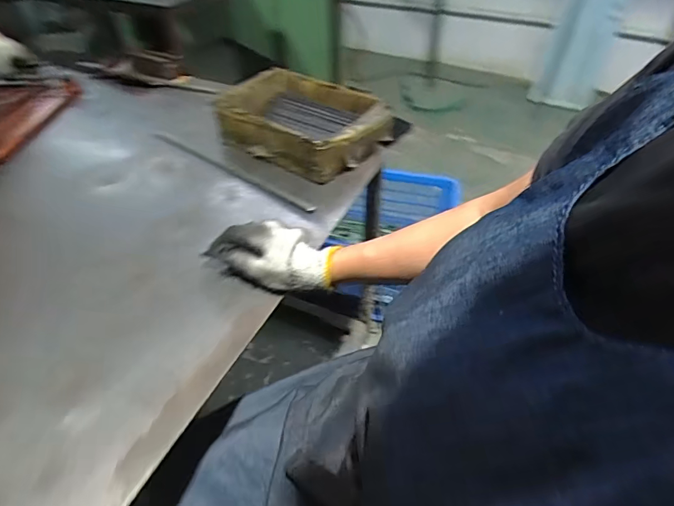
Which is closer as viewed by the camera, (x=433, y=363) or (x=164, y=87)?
(x=433, y=363)

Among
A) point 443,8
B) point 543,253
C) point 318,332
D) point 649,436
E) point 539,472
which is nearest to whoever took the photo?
point 649,436

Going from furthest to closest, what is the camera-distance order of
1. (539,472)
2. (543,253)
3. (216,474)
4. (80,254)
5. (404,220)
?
(404,220), (80,254), (216,474), (543,253), (539,472)

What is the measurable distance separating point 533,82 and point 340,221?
6.738 feet

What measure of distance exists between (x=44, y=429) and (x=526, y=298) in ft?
1.407

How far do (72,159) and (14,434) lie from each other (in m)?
0.545

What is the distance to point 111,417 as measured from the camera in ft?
1.307

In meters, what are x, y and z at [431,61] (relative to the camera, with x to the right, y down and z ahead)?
(0.511, -1.039, 2.347)

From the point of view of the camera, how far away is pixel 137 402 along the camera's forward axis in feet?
1.348

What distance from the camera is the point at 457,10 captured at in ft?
6.645

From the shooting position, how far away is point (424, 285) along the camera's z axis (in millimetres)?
282

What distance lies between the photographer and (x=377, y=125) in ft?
2.184

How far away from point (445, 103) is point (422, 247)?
6.635ft

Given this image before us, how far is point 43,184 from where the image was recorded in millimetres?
632

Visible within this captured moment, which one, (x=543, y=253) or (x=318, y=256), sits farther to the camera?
(x=318, y=256)

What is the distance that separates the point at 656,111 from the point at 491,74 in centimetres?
230.3

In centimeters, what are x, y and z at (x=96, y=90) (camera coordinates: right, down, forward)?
(-51.1, -34.4, 91.6)

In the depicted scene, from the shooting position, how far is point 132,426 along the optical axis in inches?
15.43

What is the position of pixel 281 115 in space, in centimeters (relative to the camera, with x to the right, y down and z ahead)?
(-9.9, -24.6, 77.0)

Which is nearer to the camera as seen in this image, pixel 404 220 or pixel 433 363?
pixel 433 363

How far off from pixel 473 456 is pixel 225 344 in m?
0.334

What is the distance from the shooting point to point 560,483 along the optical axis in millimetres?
142

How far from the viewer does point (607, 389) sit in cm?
14.7
